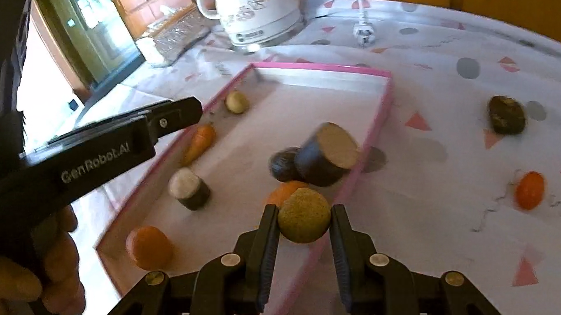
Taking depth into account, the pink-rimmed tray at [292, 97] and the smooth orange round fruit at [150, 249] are 21.6 centimetres apart.
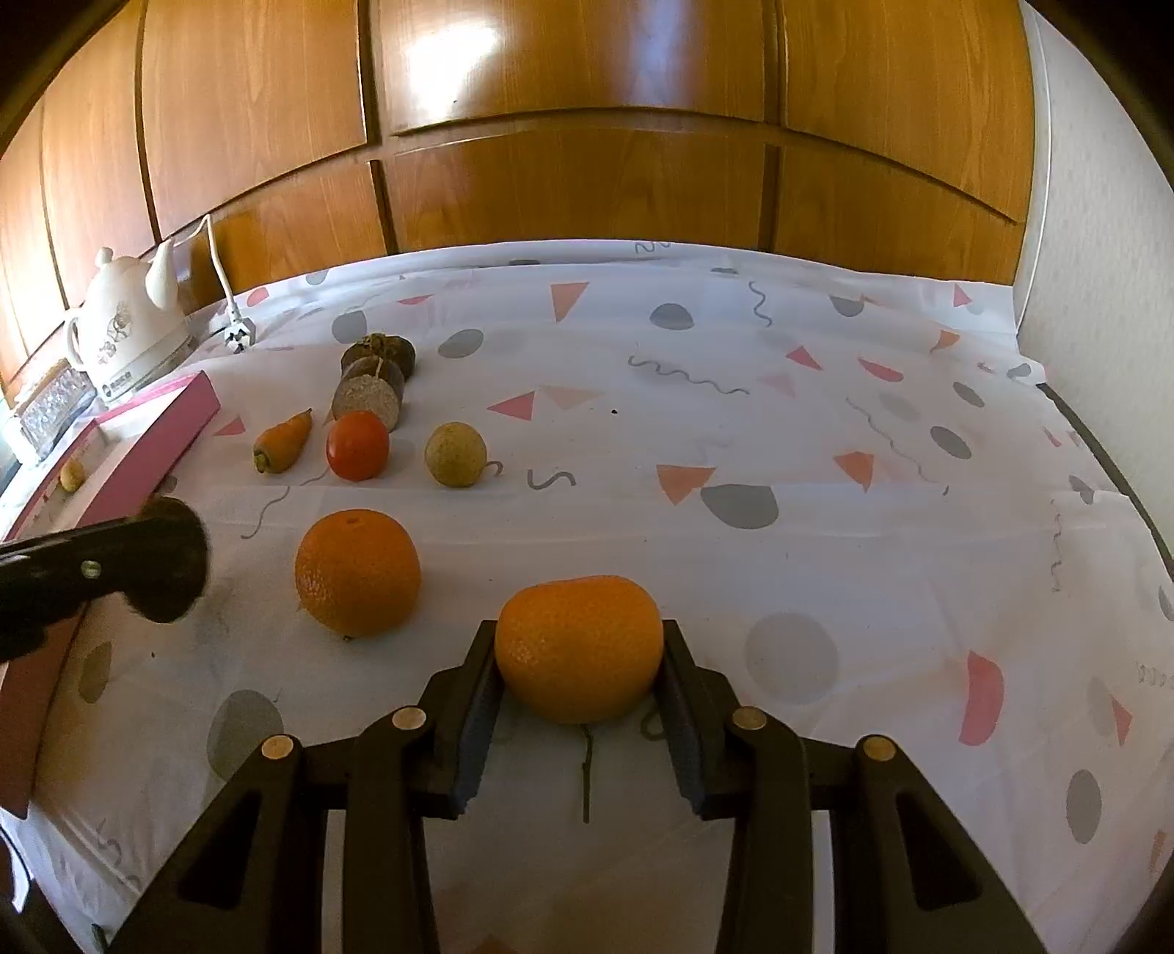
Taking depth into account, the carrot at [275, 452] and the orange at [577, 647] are 17.4 centimetres apart.
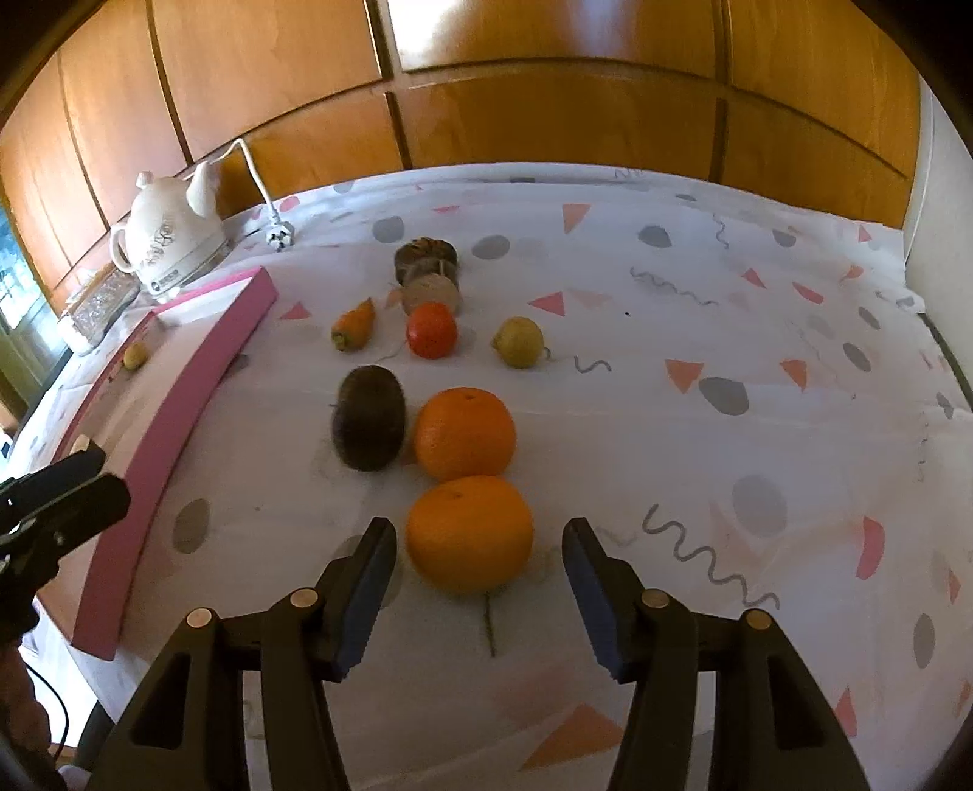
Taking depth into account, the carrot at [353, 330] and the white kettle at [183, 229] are 38.3 centimetres apart.
